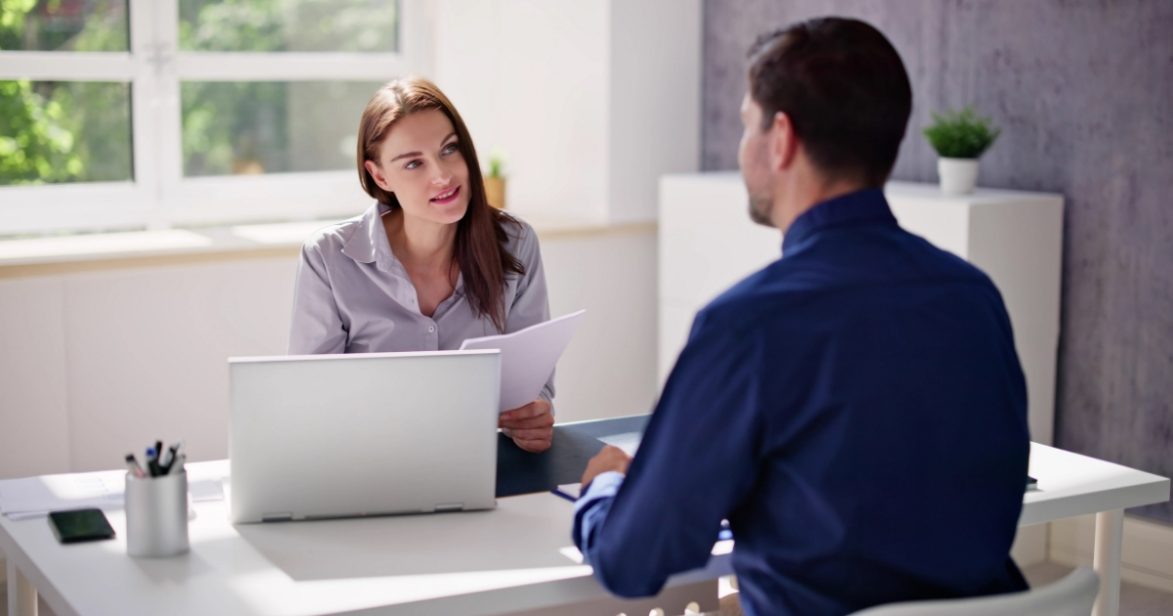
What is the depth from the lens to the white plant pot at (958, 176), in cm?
579.9
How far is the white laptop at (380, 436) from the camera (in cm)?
395.8
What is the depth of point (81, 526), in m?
3.943
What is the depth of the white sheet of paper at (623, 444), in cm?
439.5
